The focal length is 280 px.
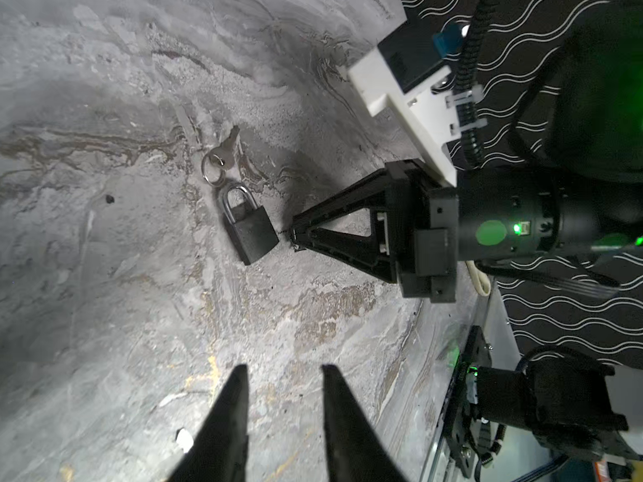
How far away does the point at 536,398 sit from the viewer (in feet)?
1.23

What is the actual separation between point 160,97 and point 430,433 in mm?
409

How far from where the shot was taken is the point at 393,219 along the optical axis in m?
0.18

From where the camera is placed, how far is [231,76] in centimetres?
20.0

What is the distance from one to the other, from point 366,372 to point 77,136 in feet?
0.90

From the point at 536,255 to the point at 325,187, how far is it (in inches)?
6.25

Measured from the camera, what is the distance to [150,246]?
0.476ft

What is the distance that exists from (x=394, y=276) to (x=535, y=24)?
0.53 metres

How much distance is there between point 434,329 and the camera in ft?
1.32

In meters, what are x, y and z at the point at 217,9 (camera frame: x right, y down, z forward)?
(-0.080, -0.165, 0.197)

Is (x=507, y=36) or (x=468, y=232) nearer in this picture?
(x=468, y=232)

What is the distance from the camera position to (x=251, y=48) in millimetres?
219

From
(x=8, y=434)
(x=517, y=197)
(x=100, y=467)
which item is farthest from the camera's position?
(x=517, y=197)

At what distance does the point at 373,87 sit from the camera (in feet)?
0.53

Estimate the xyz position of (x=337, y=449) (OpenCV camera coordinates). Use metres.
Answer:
(0.003, 0.047, 0.073)

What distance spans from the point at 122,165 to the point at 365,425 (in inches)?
6.15

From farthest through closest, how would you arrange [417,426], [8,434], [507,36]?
[507,36] → [417,426] → [8,434]

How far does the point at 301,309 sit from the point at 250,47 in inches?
8.01

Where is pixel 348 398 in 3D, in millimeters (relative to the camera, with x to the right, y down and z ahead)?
(6, 39, 79)

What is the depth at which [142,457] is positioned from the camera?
134mm

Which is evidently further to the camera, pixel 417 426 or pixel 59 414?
pixel 417 426

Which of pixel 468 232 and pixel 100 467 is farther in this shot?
pixel 468 232

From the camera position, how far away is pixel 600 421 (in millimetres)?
331
